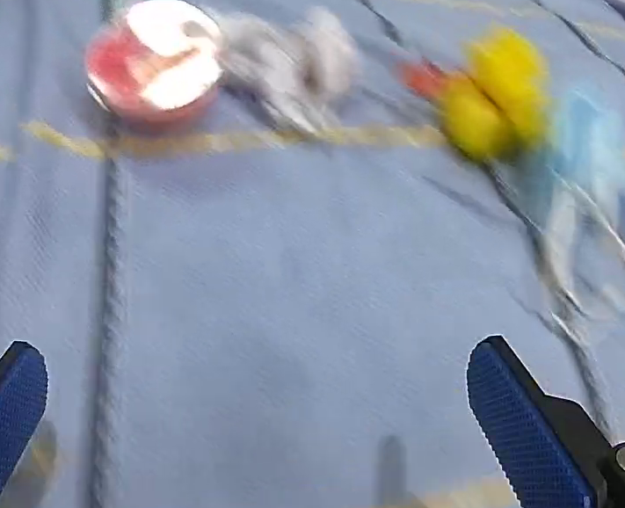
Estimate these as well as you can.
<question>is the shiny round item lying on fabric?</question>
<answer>yes, it is</answer>
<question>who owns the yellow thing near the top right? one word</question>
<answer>Unknown</answer>
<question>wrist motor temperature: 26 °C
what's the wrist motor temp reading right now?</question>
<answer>The wrist motor is reading 26 °C.</answer>
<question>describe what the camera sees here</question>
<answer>A blurry view past two gripper fingers of a blue cloth with dark and yellowish lines, with a shiny red round item, a crumpled whitish bundle, a yellow and red object and a light blue item with white straps along the top and right.</answer>
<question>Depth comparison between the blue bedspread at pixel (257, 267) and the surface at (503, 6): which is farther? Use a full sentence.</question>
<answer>Measured from the camera, the farther of the blue bedspread at pixel (257, 267) and the surface at (503, 6) is the surface at (503, 6).</answer>
